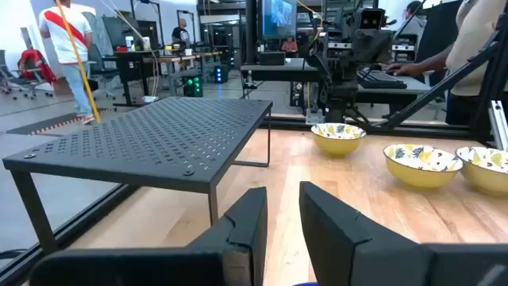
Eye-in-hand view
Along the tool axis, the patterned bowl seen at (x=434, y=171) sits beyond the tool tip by 26.5 cm.
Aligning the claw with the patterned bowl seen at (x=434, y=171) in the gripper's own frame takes 26.7 cm to the right and 11.8 cm down.
